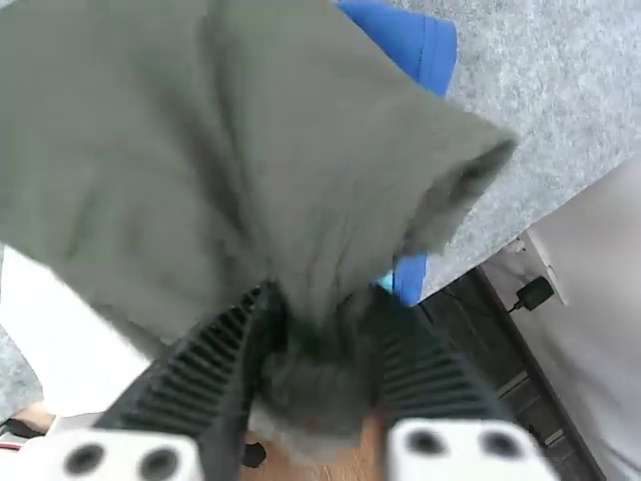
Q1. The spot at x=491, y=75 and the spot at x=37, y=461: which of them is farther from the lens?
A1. The spot at x=491, y=75.

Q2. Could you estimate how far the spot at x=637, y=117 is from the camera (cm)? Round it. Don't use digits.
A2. Twenty-nine centimetres.

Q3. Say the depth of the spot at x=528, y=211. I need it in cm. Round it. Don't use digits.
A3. Twenty-nine centimetres.

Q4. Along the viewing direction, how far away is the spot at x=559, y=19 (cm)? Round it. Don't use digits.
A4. Twenty-six centimetres.

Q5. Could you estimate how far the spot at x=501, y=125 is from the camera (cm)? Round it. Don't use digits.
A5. Twenty-seven centimetres.

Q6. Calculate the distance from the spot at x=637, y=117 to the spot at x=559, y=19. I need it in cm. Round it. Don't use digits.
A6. Eight centimetres.

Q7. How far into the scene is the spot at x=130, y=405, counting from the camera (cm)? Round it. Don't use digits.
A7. Eight centimetres.

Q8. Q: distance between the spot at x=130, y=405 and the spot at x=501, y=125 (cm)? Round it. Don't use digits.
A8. Twenty-five centimetres.

